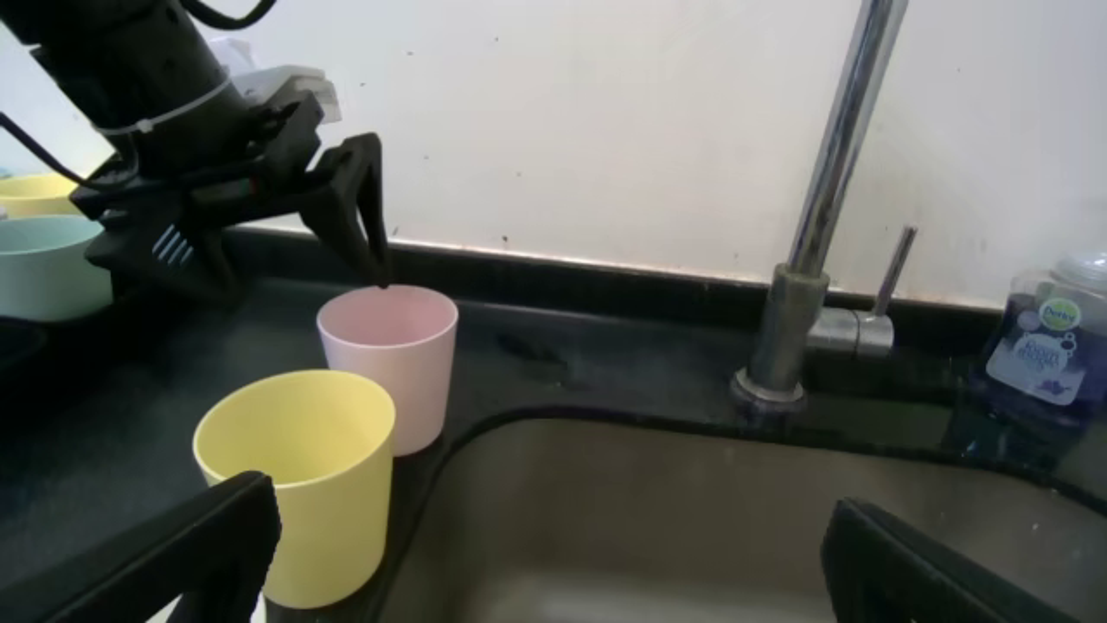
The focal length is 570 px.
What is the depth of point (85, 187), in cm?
25.1
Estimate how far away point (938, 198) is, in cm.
47.8
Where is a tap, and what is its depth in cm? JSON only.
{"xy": [801, 326], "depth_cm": 39.7}
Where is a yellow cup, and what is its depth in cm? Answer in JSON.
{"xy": [301, 426], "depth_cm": 26.3}
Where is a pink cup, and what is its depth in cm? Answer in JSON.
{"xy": [386, 327], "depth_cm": 34.1}
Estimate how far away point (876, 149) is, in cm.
46.5
